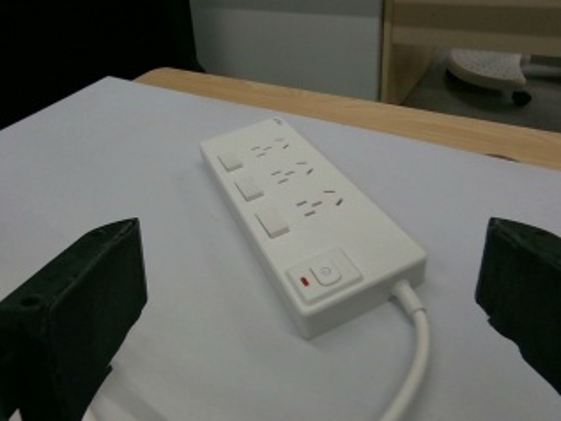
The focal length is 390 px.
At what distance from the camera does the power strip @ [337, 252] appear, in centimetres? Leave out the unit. 23.7
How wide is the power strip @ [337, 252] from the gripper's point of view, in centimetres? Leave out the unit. 8.7
